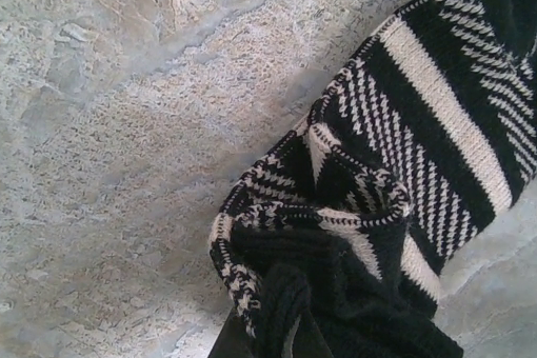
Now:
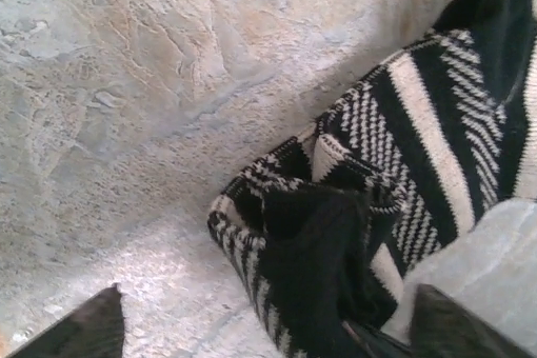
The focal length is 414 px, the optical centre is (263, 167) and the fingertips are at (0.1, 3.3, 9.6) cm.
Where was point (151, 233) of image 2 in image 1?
[140, 186]
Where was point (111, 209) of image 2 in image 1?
[92, 158]
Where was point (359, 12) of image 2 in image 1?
out of view
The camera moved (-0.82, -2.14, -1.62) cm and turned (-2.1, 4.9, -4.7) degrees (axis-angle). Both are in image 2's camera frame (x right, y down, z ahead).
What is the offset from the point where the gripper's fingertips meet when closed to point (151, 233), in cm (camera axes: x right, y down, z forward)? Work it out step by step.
Same point in image 1: (140, 186)
Lens distortion: small
With the camera's turn undone = (140, 186) rotated by (2.1, -4.9, 4.7) degrees = (100, 159)
Parallax in y = 159 - 233 = -74 px
Pixels from centre = 159 - 167 = -8 px
Depth = (focal length · move down - pixels from centre · move ahead) / parallax = (414 · (-2.14) - (-8) · (-1.62)) / (-74) = (-885.96 - 12.96) / (-74) = -898.92 / (-74) = 12.1 cm
Right of the camera = (x - centre x) · depth / focal length = (151 - 263) · 12.1 / 414 = -3.3 cm
Down from the camera = (y - centre y) · depth / focal length = (233 - 167) · 12.1 / 414 = 1.9 cm
Offset = (right, down, depth) - fingertips = (-3.3, 1.9, 12.1) - (0.1, 3.3, 9.6) = (-3.4, -1.4, 2.5) cm
Is that point where the fingertips would close? no
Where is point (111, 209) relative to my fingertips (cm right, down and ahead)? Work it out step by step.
Same point in image 1: (92, 158)
Lens distortion: small
With the camera's turn undone = (92, 158) rotated by (2.1, -4.9, 4.7) degrees = (51, 126)
Parallax in y = 126 - 209 = -83 px
Pixels from centre = 126 - 167 = -41 px
Depth = (focal length · move down - pixels from centre · move ahead) / parallax = (414 · (-2.14) - (-41) · (-1.62)) / (-83) = (-885.96 - 66.42) / (-83) = -952.38 / (-83) = 11.5 cm
Right of the camera = (x - centre x) · depth / focal length = (111 - 263) · 11.5 / 414 = -4.2 cm
Down from the camera = (y - centre y) · depth / focal length = (209 - 167) · 11.5 / 414 = 1.2 cm
Offset = (right, down, depth) - fingertips = (-4.2, 1.2, 11.5) - (0.1, 3.3, 9.6) = (-4.3, -2.1, 1.9) cm
Is that point where the fingertips would close? no
